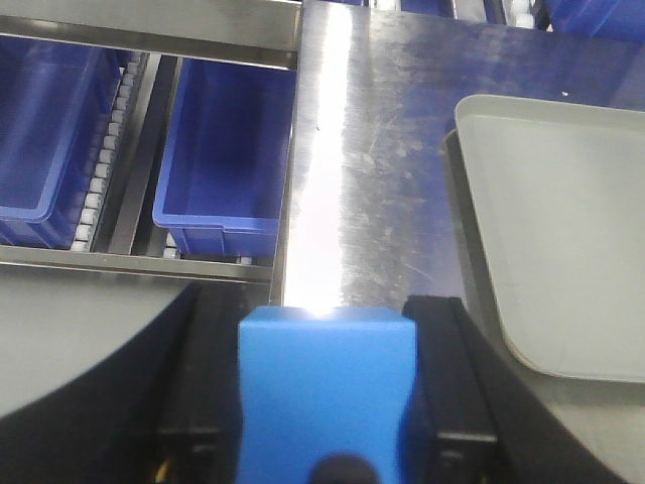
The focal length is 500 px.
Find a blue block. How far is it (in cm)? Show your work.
Location: (328, 380)
Edges: (241, 395), (411, 395)
Size in the image = 411 - 241 = 170 px
Real size ≈ 2.9 cm
Depth = focal length · real size / size in the image = 500 · 2.9 / 170 = 8.5 cm
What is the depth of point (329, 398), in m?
0.086
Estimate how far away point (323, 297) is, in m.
0.307
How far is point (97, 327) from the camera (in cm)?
109.8
